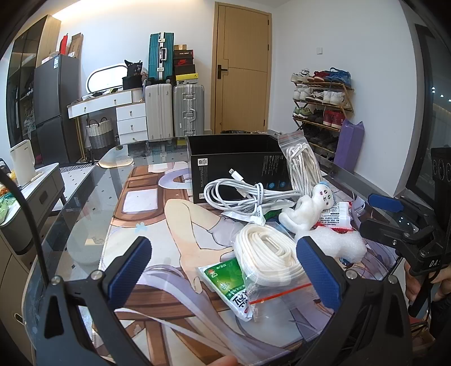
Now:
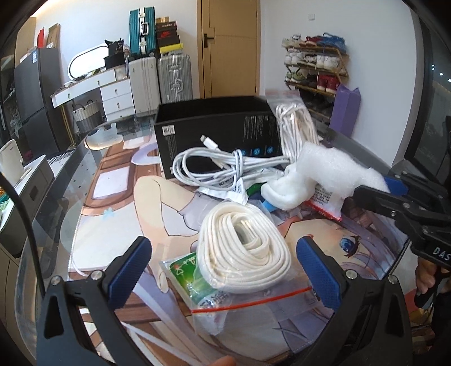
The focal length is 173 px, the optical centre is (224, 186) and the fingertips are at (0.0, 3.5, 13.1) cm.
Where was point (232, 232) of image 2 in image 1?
[263, 245]
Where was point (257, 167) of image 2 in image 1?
[274, 198]
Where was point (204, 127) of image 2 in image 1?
[232, 162]
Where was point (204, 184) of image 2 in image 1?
[233, 209]
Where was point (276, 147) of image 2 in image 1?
[287, 182]
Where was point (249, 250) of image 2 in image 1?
[279, 257]
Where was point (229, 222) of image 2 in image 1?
[258, 238]
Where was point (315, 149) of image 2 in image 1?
[320, 184]
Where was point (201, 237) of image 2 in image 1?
[238, 248]
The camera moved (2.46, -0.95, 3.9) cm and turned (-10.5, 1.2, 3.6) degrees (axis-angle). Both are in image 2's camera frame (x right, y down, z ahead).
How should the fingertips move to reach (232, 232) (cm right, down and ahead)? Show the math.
In image 1: (263, 245)
Lens distortion: too large to triangulate
Depth ≈ 11.8 cm
Right of the camera = (x - centre x) * depth / focal length = (232 - 224) * 11.8 / 173 = 0.5 cm
Down from the camera = (y - centre y) * depth / focal length = (232 - 186) * 11.8 / 173 = 3.1 cm
From the fingertips = (right, down, depth) - fingertips = (0.5, 3.1, 11.8) - (0.0, 3.5, 13.1) = (0.5, -0.4, -1.3) cm
Between the fingers? yes
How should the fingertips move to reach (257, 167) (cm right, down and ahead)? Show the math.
In image 1: (274, 198)
Lens distortion: too large to triangulate
Depth ≈ 17.0 cm
Right of the camera = (x - centre x) * depth / focal length = (257 - 224) * 17.0 / 173 = 3.2 cm
Down from the camera = (y - centre y) * depth / focal length = (167 - 186) * 17.0 / 173 = -1.9 cm
From the fingertips = (right, down, depth) - fingertips = (3.2, -1.9, 17.0) - (0.0, 3.5, 13.1) = (3.2, -5.4, 3.9) cm
Between the fingers? no
